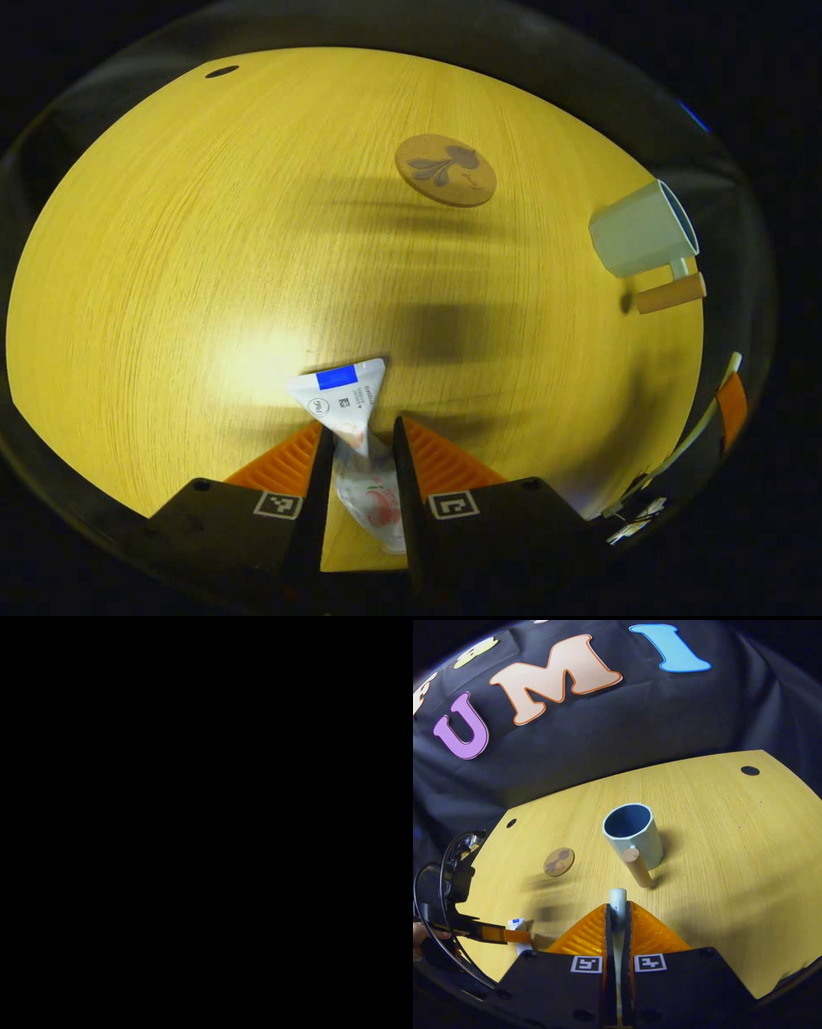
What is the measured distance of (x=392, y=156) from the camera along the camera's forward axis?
7.36 inches

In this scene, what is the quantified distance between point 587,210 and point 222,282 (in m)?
0.36

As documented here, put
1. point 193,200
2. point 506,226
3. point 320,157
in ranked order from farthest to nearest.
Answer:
1. point 506,226
2. point 320,157
3. point 193,200

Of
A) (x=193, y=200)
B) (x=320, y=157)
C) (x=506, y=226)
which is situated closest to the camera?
(x=193, y=200)

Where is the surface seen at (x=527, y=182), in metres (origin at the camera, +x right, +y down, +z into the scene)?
(0.120, -0.138, 0.227)

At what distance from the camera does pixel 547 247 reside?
21.4 cm

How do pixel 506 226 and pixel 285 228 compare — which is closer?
pixel 285 228

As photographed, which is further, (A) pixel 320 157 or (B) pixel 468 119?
(B) pixel 468 119

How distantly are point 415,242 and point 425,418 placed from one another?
0.416 feet

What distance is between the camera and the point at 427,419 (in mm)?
157

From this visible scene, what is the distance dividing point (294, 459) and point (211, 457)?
0.08m

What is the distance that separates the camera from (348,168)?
6.83 inches

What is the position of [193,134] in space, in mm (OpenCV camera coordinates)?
(-185, -185, 137)

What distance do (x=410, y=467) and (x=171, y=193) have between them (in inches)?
9.91

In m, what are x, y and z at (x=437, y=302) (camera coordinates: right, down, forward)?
(0.017, -0.004, 0.173)

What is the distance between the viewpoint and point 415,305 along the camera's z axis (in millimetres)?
168

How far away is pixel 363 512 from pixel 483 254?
20.7cm

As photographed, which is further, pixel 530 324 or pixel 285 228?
pixel 530 324

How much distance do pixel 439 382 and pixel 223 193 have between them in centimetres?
20.6

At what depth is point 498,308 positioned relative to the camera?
185mm

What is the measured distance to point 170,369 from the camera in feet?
0.37

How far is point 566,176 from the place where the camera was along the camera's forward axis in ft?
0.84

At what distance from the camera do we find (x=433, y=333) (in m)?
0.17
